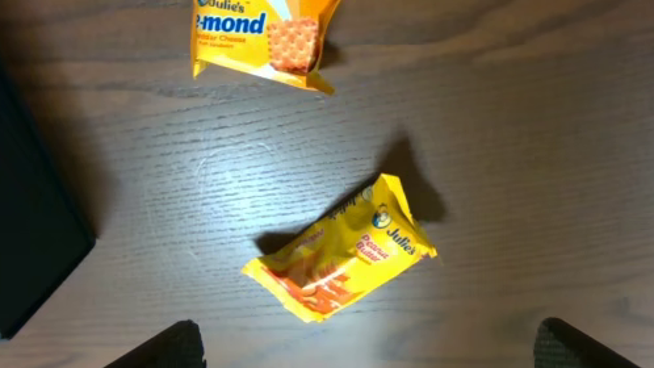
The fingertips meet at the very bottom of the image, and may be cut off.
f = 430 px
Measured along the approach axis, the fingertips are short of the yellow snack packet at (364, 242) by 133 millimeters.
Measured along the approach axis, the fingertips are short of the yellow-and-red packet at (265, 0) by 126 millimeters.
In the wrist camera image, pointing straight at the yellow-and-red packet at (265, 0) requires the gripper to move up.
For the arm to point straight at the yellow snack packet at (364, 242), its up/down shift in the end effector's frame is 51 millimeters down.
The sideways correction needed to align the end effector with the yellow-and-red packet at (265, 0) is 42 millimeters to the left.
